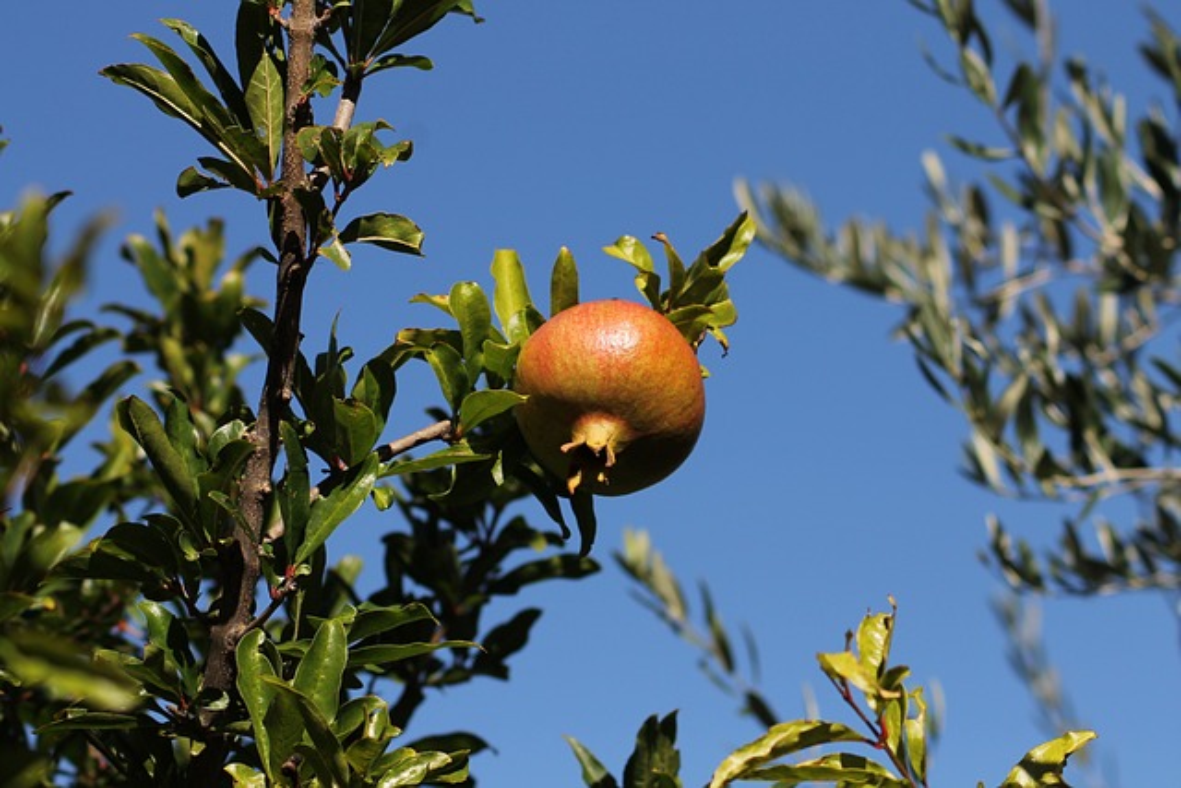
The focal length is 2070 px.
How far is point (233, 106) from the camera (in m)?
0.950
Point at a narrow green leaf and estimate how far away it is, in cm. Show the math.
Location: (294, 489)
Edge pixels: (288, 421), (294, 554)
Size in pixels = √((294 − 288)² + (554 − 421)²) = 133 px
Physical size ≈ 5.8 cm
Distance from the camera = focal length × physical size / size in pixels = 2070 × 5.8 / 133 = 90.3 cm
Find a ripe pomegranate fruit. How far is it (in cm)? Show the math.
Location: (609, 397)
Edge pixels: (574, 307), (644, 486)
Size in pixels = √((644 − 574)² + (486 − 307)²) = 192 px
Physical size ≈ 8.7 cm
Distance from the camera = focal length × physical size / size in pixels = 2070 × 8.7 / 192 = 93.8 cm
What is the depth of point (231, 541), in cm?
89.7
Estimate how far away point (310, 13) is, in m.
0.947
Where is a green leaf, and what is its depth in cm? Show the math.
Location: (257, 694)
Edge pixels: (250, 632), (272, 781)
Size in pixels = √((272 − 250)² + (781 − 632)²) = 151 px
Physical size ≈ 6.2 cm
Distance from the camera = focal length × physical size / size in pixels = 2070 × 6.2 / 151 = 85.0 cm
